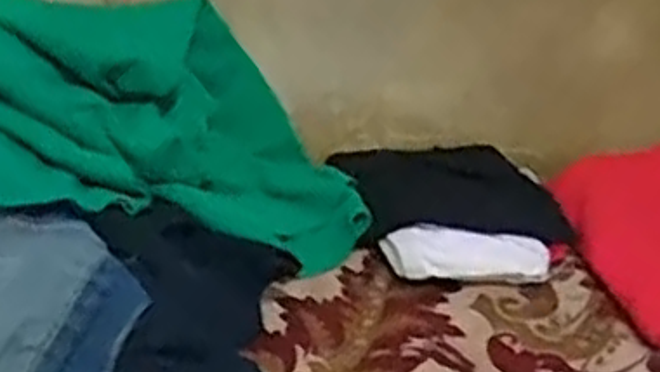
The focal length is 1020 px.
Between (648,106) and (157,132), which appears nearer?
(157,132)

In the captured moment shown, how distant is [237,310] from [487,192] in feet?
0.742

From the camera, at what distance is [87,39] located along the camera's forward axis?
27.43 inches

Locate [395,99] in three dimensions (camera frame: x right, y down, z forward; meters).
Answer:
(0.054, -0.072, 0.851)

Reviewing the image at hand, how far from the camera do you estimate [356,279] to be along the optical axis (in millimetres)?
717

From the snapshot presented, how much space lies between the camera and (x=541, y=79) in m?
0.938

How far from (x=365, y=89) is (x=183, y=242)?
281 millimetres

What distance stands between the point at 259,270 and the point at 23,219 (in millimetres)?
153

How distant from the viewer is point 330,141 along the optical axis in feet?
2.778

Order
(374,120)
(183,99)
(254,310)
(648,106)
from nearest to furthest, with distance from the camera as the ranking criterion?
(254,310)
(183,99)
(374,120)
(648,106)

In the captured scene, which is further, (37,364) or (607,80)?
(607,80)

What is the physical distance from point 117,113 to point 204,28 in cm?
11.1

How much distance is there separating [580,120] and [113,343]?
55.7cm

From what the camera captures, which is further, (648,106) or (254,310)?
(648,106)

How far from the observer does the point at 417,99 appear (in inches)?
33.20

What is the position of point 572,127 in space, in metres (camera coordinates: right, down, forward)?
(0.231, -0.056, 0.977)

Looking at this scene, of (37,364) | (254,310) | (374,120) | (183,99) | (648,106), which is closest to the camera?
(37,364)

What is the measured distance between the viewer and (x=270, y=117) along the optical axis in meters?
0.774

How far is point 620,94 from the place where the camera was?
0.903m

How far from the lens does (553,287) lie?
73.7 cm

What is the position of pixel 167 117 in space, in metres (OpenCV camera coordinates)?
(-0.118, -0.050, 0.739)

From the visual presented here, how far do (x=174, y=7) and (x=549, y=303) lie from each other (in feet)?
1.133

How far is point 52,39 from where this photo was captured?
0.682 m
